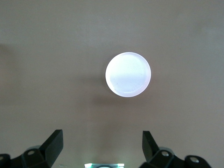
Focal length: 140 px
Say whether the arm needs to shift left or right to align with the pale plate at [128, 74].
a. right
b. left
a. right
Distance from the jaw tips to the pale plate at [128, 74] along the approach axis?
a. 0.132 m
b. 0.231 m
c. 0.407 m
c. 0.407 m
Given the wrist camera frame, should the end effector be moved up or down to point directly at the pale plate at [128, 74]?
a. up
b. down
a. up
